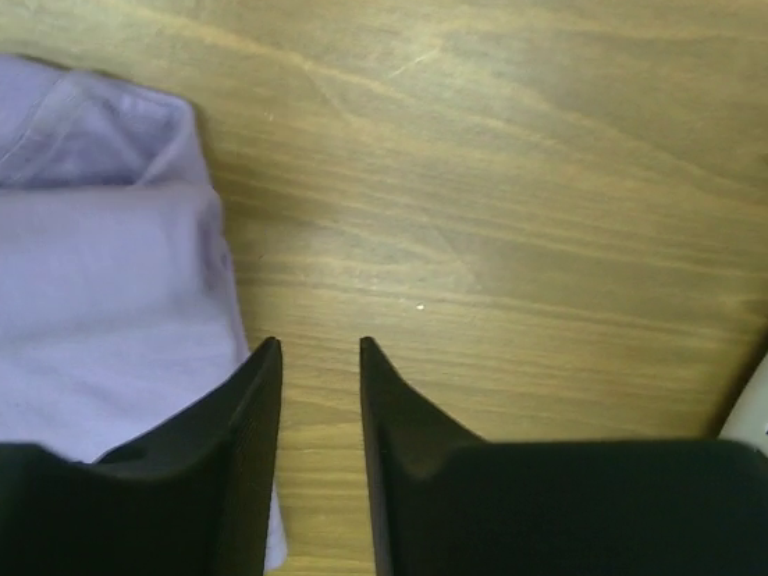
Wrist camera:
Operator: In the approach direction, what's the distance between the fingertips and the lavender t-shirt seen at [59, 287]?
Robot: 0.016 metres
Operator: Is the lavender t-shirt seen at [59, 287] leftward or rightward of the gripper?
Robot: Left
